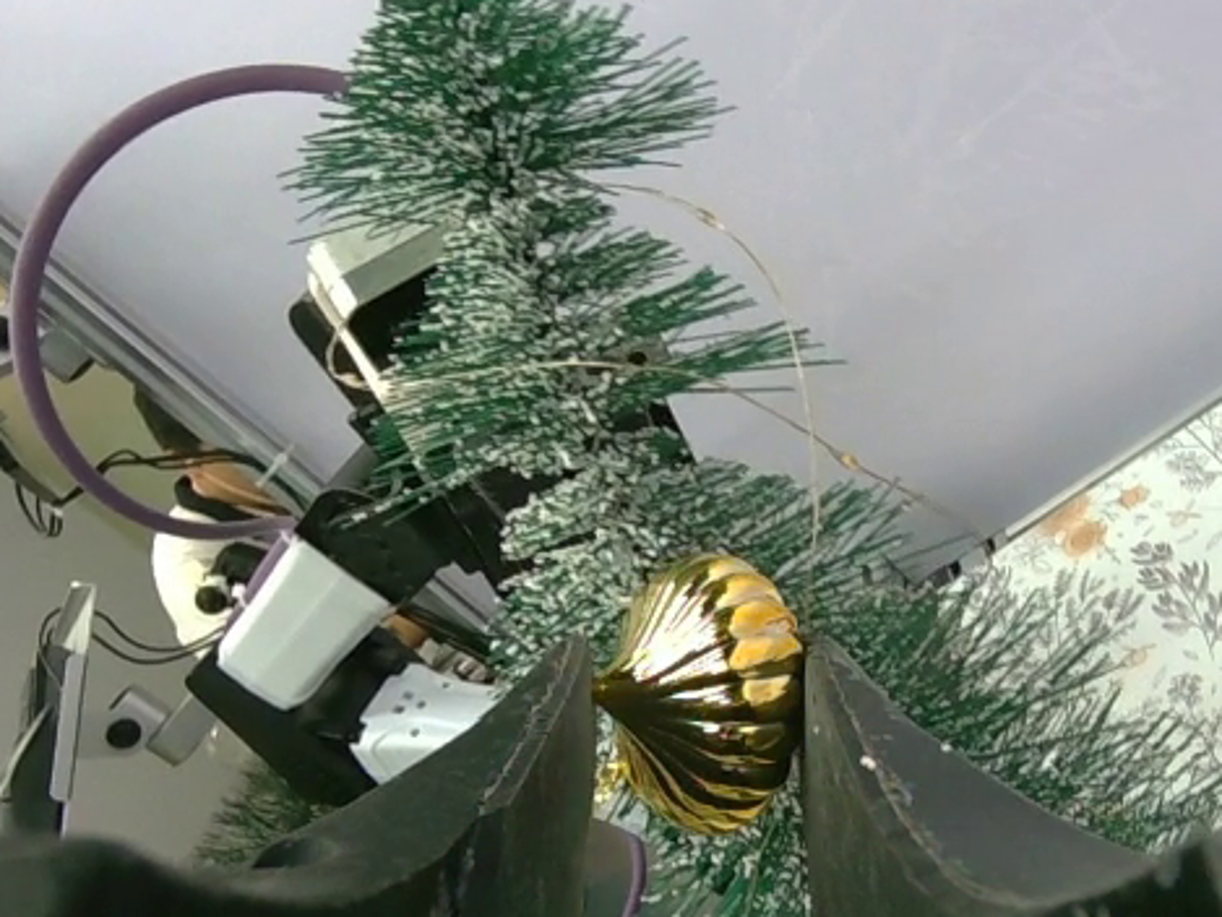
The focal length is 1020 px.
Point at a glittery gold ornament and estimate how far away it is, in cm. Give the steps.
Pixel: (702, 686)
Edges: (656, 812), (760, 573)
Apparent span = √((760 − 656)² + (812 − 573)²) = 261 px
Physical span ≈ 3.5 cm
Distance from the camera = focal length × physical span ÷ apparent span = 1020 × 3.5 ÷ 261 = 13.7 cm
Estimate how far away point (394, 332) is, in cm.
26.3
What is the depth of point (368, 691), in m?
0.59
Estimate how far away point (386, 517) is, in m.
0.40
